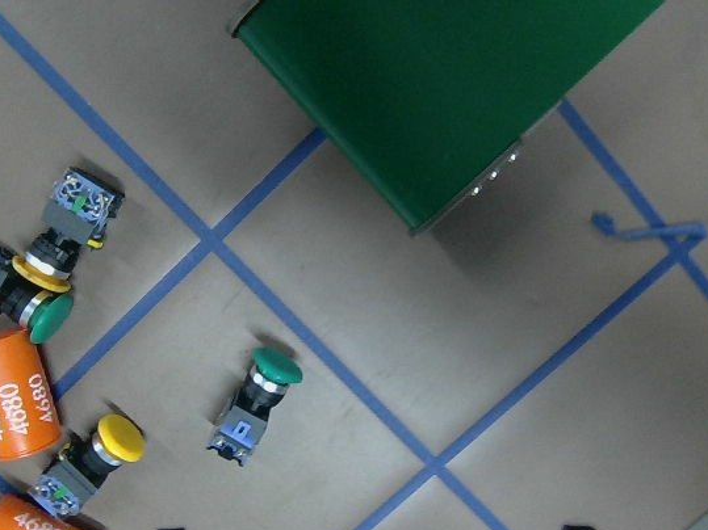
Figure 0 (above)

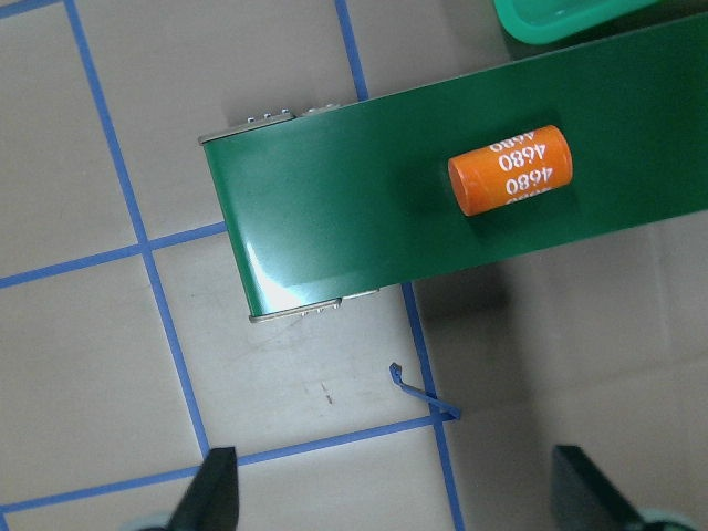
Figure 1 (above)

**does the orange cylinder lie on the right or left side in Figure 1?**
right

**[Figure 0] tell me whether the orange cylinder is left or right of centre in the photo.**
left

